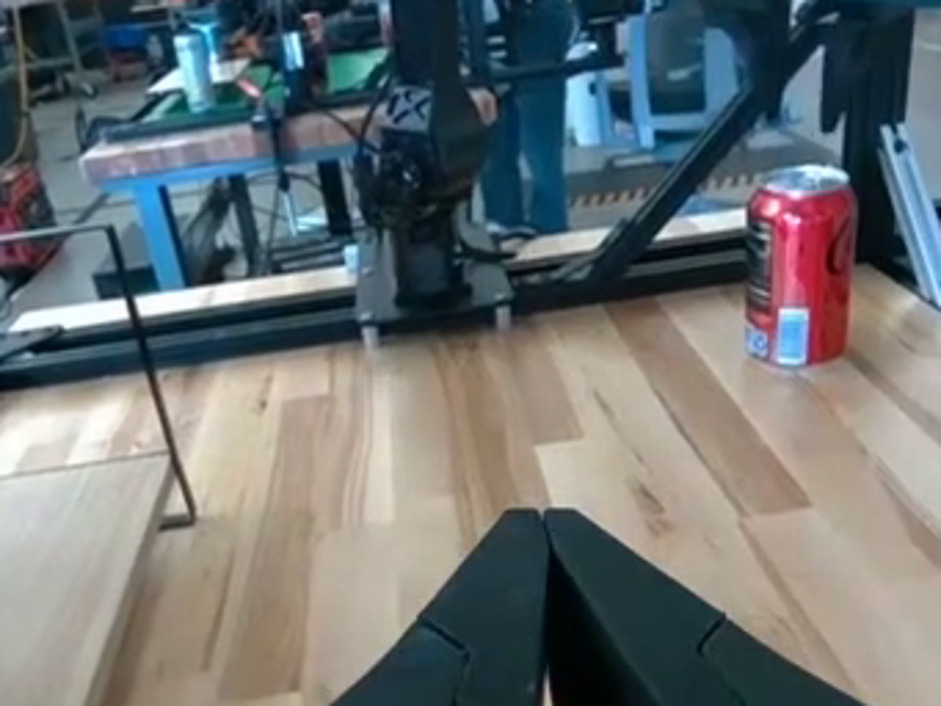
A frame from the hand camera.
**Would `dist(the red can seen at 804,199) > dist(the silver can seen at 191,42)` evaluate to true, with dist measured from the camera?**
no

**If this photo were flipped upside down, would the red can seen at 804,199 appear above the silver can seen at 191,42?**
yes

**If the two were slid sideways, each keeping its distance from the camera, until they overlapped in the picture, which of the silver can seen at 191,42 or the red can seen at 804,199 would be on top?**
the red can

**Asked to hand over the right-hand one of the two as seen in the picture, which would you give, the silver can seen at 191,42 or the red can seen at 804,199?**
the red can

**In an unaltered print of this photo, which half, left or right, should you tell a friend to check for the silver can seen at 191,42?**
left

